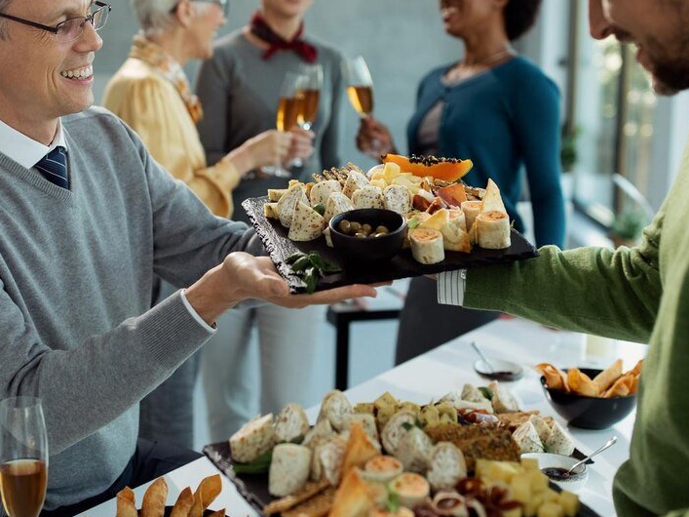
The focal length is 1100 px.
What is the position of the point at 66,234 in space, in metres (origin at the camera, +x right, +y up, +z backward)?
(-0.49, 0.04, -1.93)

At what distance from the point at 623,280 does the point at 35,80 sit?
41.2 inches

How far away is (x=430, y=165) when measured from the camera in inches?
84.8

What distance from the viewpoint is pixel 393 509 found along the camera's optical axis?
4.19 ft

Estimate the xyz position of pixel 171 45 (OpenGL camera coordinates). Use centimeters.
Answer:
(-54, 67, -339)

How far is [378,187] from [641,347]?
106 cm

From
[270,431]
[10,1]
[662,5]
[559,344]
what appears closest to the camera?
[662,5]

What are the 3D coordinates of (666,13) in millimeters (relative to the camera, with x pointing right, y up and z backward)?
(348, 266, -1202)

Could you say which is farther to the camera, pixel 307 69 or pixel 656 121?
pixel 656 121

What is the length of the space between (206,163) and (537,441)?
1968mm

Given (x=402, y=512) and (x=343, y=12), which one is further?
(x=343, y=12)

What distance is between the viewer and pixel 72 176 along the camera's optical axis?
78.5 inches

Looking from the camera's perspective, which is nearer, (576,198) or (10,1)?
(10,1)

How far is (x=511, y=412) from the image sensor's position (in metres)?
1.96

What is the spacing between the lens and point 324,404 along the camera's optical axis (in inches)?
60.8

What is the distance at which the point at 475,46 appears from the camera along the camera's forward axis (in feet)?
11.2

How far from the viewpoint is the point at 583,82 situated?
22.0 ft

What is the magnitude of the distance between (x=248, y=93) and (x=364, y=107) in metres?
0.85

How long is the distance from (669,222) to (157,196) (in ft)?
3.62

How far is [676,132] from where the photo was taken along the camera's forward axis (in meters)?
4.75

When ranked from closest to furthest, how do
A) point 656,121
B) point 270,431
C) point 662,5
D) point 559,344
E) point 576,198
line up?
1. point 662,5
2. point 270,431
3. point 559,344
4. point 656,121
5. point 576,198

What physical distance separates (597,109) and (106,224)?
500 cm

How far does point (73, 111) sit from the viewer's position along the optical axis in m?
1.96
